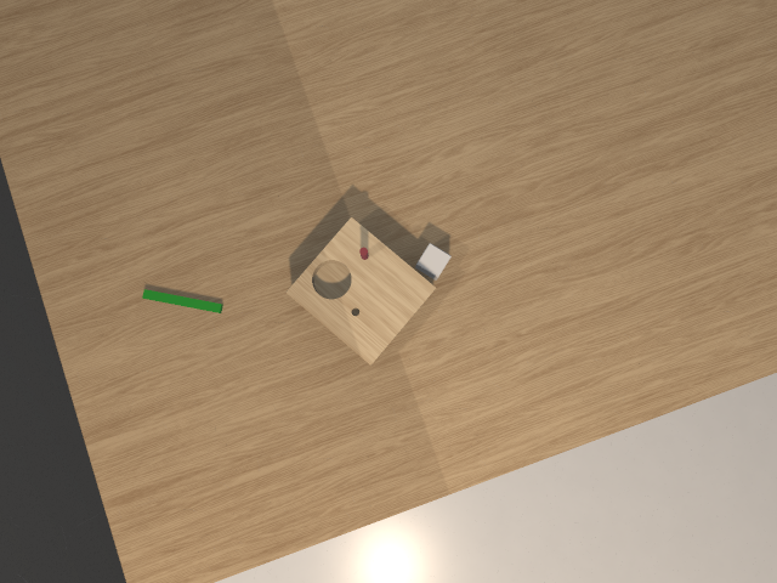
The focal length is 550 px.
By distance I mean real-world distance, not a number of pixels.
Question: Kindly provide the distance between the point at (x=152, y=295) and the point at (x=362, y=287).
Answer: 307 mm

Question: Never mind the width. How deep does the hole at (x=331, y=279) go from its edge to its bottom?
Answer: 24 mm

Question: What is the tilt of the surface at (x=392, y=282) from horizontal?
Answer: 0°

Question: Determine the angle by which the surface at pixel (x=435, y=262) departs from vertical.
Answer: 90°

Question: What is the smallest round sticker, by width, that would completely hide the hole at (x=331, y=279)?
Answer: 54 mm

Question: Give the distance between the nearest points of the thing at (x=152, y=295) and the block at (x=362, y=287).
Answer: 101 mm

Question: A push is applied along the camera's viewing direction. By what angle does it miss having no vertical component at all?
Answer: 84°

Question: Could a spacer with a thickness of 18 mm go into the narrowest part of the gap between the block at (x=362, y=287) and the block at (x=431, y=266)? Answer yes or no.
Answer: No

